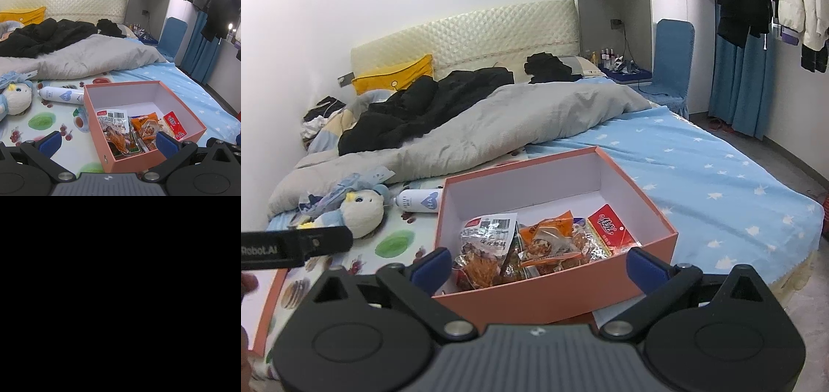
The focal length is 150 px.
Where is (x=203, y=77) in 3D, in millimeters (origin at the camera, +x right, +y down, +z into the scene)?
(1426, -351, 2213)

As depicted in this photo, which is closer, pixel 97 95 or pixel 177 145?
pixel 177 145

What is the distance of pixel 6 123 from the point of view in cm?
40.9

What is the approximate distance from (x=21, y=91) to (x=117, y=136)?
37.5 centimetres

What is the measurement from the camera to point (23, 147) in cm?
7.5

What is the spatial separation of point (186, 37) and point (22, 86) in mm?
2496

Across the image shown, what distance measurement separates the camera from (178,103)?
540 millimetres

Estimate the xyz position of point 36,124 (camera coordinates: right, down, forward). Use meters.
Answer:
(-0.294, 0.093, 0.451)

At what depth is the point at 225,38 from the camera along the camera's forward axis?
4.002 ft

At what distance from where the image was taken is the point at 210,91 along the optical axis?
2.177 m

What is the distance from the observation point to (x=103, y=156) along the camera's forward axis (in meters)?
0.354

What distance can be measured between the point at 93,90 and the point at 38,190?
48.8 centimetres

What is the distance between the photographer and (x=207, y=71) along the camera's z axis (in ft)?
7.022

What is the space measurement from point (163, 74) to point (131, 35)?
907mm

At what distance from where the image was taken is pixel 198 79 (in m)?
2.284

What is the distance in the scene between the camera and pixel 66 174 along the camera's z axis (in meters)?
0.059

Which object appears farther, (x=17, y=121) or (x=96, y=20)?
(x=96, y=20)

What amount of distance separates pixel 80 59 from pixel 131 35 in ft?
3.607

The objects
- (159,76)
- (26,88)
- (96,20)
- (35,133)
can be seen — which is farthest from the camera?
(96,20)

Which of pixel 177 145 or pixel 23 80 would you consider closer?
pixel 177 145

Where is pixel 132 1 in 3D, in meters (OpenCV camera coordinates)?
(0.206, -1.444, 1.856)

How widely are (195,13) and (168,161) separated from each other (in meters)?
2.633

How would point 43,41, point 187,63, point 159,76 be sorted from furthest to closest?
point 187,63 → point 159,76 → point 43,41
